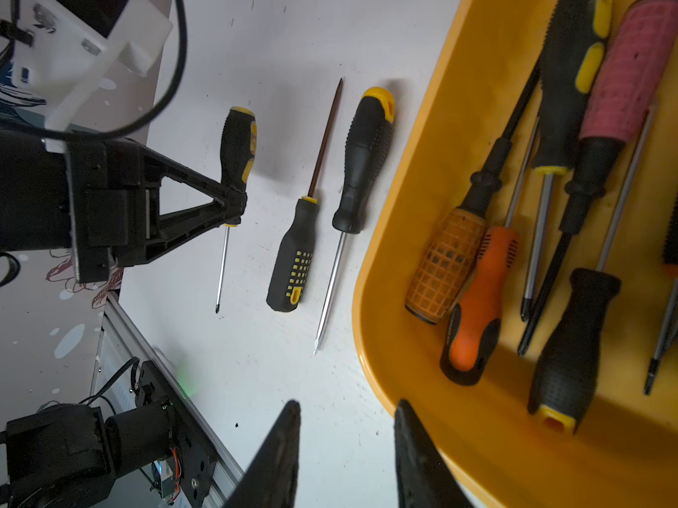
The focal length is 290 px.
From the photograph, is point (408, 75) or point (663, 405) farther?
point (408, 75)

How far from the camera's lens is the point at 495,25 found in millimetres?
138

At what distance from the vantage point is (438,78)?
12.6cm

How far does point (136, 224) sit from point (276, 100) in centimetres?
19.3

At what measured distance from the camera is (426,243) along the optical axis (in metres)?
0.164

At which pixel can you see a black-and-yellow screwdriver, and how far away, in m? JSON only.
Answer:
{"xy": [238, 145], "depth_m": 0.198}

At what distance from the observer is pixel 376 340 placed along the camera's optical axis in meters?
0.146

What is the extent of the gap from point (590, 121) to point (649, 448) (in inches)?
5.49

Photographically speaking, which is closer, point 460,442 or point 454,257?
point 460,442

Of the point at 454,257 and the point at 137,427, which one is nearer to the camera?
the point at 454,257

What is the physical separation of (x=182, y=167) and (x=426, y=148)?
5.58 inches

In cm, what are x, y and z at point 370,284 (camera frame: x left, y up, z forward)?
(-1.6, -1.4, 14.4)

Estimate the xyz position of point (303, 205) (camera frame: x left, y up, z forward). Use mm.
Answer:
(28, 36, 227)

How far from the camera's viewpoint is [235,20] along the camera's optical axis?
33.6 cm

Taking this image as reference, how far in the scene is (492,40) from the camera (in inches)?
5.58

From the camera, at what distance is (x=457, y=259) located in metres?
0.155

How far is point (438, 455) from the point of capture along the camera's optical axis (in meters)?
0.071

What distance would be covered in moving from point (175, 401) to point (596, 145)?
1.471ft
